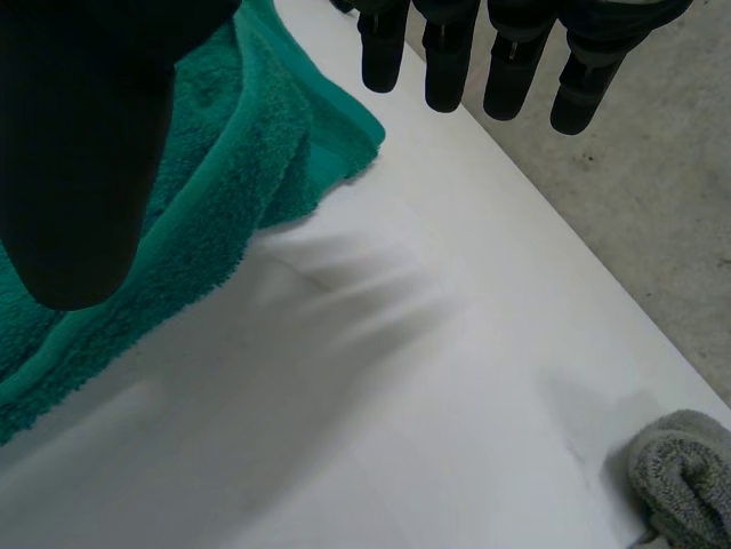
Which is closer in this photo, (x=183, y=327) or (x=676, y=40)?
(x=183, y=327)

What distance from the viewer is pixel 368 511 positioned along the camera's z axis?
0.183 m

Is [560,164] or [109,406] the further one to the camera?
[560,164]

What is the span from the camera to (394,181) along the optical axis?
37.9 centimetres

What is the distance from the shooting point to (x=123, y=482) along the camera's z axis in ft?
0.460

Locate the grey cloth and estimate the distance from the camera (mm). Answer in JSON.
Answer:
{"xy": [674, 482], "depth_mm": 247}

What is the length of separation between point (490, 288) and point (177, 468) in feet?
0.895

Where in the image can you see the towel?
(230, 172)

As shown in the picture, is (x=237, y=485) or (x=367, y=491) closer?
(x=237, y=485)

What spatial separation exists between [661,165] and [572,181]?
105 mm

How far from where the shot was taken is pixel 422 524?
193mm

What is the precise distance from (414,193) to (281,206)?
0.535 feet

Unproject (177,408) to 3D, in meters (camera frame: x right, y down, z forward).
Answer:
(-0.067, 0.050, 0.164)

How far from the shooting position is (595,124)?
589 mm

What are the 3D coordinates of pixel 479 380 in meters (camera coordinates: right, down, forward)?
(0.073, 0.068, 0.279)

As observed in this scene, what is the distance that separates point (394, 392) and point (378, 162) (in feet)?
0.706

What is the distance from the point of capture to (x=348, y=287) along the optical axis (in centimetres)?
26.1

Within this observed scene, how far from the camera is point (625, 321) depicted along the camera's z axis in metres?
0.515

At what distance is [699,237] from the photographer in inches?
21.42
